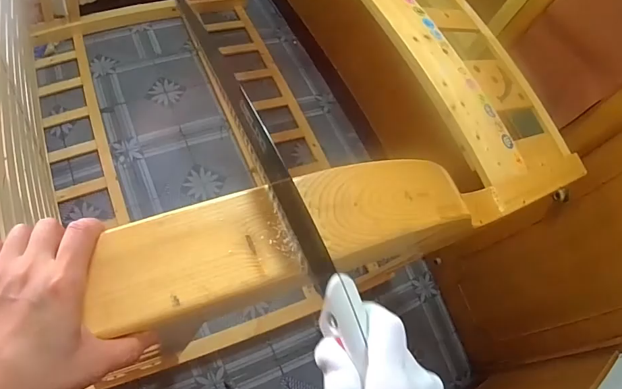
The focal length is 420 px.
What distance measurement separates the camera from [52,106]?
1870 millimetres

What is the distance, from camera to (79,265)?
8.46 inches

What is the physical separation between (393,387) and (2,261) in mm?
247

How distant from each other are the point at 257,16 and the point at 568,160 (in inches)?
84.82

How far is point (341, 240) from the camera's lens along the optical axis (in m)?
0.305

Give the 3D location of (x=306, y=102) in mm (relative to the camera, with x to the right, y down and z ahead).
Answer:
(-20, -526, 2362)

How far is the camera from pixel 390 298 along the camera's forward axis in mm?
2014

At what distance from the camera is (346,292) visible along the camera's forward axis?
247 mm

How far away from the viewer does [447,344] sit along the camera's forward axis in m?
1.989

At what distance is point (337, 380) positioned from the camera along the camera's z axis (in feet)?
0.763

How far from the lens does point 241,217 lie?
0.940 ft

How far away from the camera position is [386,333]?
0.773 feet

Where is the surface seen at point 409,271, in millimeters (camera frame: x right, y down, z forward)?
(519, 390, 2105)

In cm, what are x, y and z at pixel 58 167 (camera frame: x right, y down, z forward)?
(-122.3, -15.9, 176.5)

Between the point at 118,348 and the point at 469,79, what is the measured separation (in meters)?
0.994
